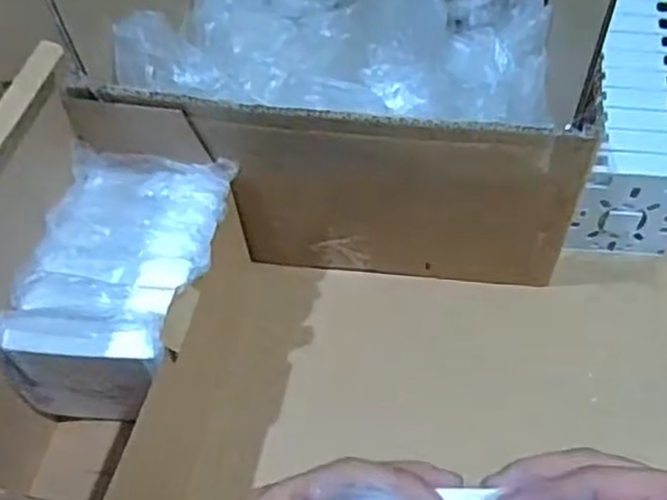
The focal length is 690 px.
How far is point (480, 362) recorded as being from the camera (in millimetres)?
468

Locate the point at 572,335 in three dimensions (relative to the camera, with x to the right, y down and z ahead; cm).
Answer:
(16.9, 6.1, 46.3)

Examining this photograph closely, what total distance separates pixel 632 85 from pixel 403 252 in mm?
207

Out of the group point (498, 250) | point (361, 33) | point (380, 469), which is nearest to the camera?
point (380, 469)

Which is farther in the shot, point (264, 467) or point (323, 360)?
point (323, 360)

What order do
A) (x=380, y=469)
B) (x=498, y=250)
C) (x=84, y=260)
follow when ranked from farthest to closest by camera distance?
(x=498, y=250) > (x=84, y=260) > (x=380, y=469)

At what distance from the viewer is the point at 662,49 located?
51.6 centimetres

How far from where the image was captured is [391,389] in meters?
0.466

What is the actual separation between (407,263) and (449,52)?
0.203 metres

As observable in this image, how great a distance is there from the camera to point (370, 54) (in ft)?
1.745

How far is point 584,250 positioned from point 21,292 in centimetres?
38.2

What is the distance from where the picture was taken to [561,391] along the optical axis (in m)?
0.442

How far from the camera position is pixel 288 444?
0.438 m

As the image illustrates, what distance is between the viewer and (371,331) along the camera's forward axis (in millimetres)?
488

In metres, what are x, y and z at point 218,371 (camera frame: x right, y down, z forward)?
(-0.073, 0.082, 0.461)

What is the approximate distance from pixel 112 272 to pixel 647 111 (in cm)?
37.2

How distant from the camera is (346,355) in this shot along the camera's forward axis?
47.8 centimetres

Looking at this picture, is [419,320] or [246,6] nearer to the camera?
[419,320]

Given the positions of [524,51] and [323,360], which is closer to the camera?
[323,360]

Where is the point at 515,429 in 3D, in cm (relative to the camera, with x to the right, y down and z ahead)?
(12.2, 11.9, 43.6)

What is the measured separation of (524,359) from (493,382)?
0.027 m

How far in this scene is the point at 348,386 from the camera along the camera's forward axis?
0.466 metres

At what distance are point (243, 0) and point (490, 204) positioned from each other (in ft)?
0.863
